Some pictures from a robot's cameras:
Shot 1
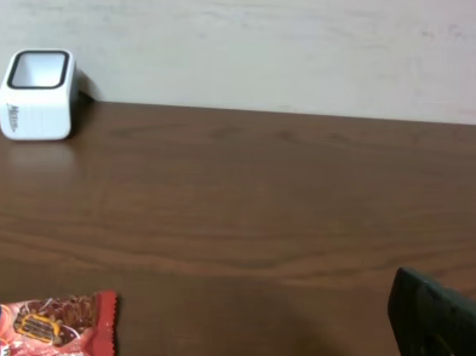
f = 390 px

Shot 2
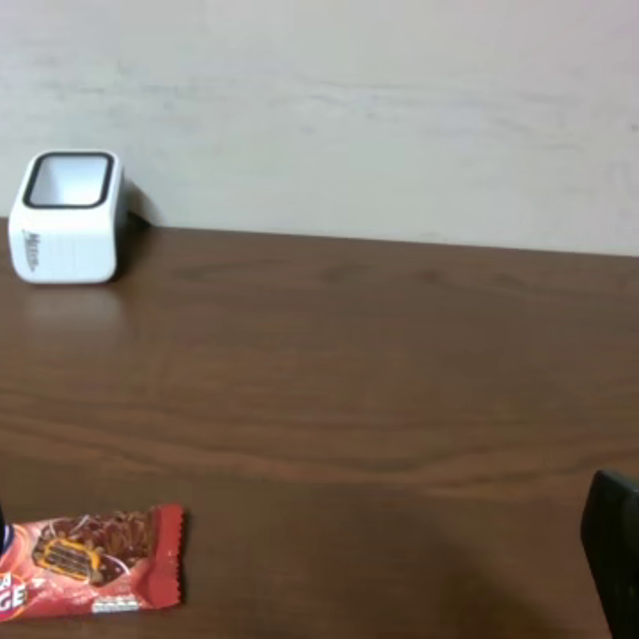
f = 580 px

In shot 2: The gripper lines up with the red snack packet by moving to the left.
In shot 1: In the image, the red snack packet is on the left.
